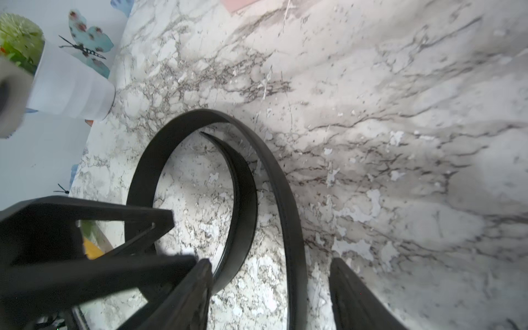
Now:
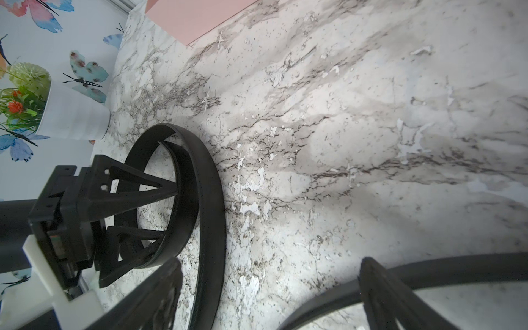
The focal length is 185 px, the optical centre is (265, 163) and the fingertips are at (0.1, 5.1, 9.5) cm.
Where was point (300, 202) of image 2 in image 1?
[462, 255]
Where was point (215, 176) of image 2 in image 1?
[287, 192]
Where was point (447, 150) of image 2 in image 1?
out of view
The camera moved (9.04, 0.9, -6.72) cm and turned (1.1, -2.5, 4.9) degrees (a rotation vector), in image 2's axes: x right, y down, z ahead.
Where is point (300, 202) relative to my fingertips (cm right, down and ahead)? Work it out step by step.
Match in image 1: (462, 255)
Lens distortion: small
Corrected for the turn = (462, 255) rotated by (-1.1, 2.5, -4.9) degrees = (490, 246)
Parallax in x = 490 - 300 = 190 px
Pixels from centre = 490 - 265 = 225 px
Depth = (focal length · move right - pixels from centre · move ahead) / parallax = (185 · 9.04 - 225 · (-6.72)) / 190 = (1672.4 - (-1512)) / 190 = 3184.4 / 190 = 16.8 cm
Right of the camera ≈ 3.2 cm
Down from the camera ≈ 3.2 cm
Offset = (right, down, depth) - fingertips = (3.2, 3.2, 16.8) - (0.1, 5.1, 9.5) = (3.1, -1.9, 7.3) cm
Is that point where the fingertips would close? no
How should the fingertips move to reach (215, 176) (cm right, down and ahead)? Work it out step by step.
Match in image 1: (287, 192)
Lens distortion: small
Corrected for the turn = (287, 192) rotated by (-1.1, 2.5, -4.9) degrees = (298, 193)
Parallax in x = 298 - 215 = 83 px
Pixels from centre = 298 - 265 = 33 px
Depth = (focal length · move right - pixels from centre · move ahead) / parallax = (185 · 9.04 - 33 · (-6.72)) / 83 = (1672.4 - (-221.76)) / 83 = 1894.16 / 83 = 22.8 cm
Right of the camera = (x - centre x) · depth / focal length = (215 - 265) · 22.8 / 185 = -6.2 cm
Down from the camera = (y - centre y) · depth / focal length = (176 - 163) · 22.8 / 185 = 1.6 cm
Offset = (right, down, depth) - fingertips = (-6.2, 1.6, 22.8) - (0.1, 5.1, 9.5) = (-6.3, -3.5, 13.3) cm
Is that point where the fingertips would close? no
